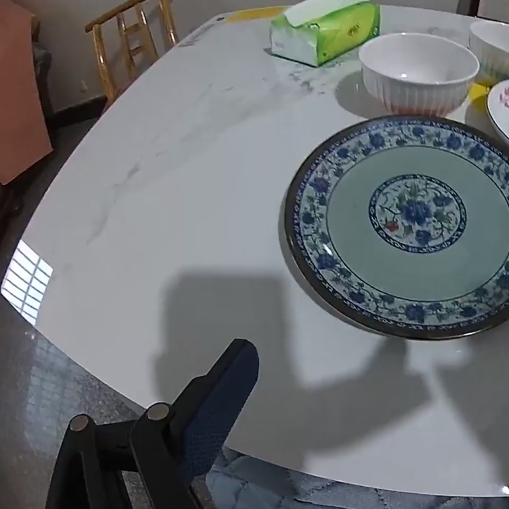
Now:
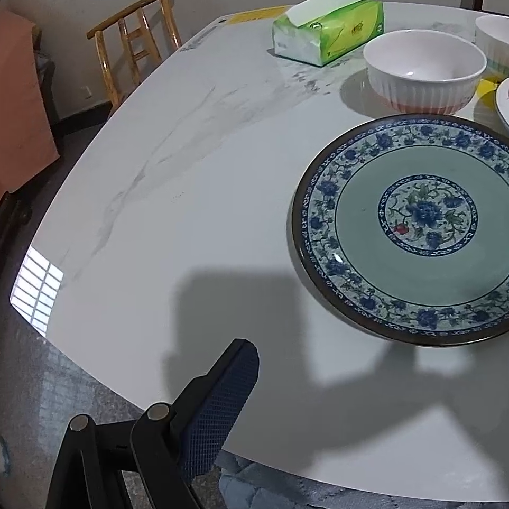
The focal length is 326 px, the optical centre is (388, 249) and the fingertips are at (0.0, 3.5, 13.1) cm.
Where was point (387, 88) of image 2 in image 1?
[381, 89]
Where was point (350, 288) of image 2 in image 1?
[340, 282]
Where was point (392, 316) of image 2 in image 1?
[381, 310]
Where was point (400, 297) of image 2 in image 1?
[389, 292]
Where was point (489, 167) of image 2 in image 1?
[478, 169]
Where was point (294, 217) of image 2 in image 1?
[286, 212]
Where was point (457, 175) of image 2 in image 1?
[447, 175]
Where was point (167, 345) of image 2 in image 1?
[156, 344]
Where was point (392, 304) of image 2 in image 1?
[381, 298]
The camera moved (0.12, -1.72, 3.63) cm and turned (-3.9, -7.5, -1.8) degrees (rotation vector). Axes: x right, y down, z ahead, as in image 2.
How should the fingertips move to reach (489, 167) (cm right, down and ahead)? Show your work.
Match in image 1: (478, 169)
Lens distortion: too large to triangulate
Estimated depth ≈ 25.7 cm
Right of the camera ≈ 8.4 cm
Down from the camera ≈ -6.8 cm
From the fingertips = (right, down, depth) - fingertips = (8.4, -6.8, 25.7) - (0.0, 3.5, 13.1) = (8.4, -10.3, 12.6) cm
Between the fingers? no
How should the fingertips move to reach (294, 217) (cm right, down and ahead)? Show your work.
Match in image 1: (286, 212)
Lens distortion: too large to triangulate
Estimated depth ≈ 21.7 cm
Right of the camera ≈ -6.5 cm
Down from the camera ≈ -2.2 cm
From the fingertips = (right, down, depth) - fingertips = (-6.5, -2.2, 21.7) - (0.0, 3.5, 13.1) = (-6.5, -5.7, 8.6) cm
Between the fingers? no
